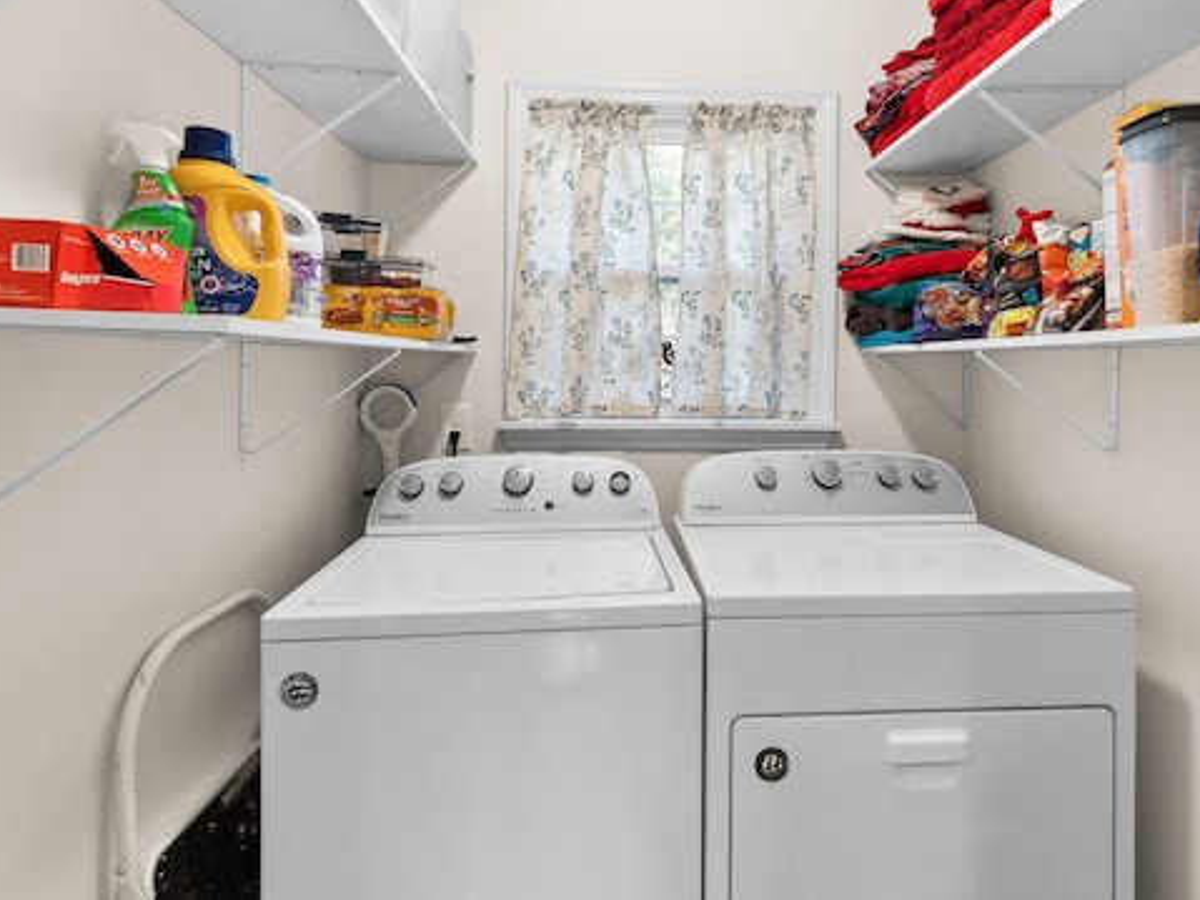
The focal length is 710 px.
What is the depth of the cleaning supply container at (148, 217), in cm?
95.8
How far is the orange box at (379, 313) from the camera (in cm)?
164.3
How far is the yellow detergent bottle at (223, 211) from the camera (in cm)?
103.2
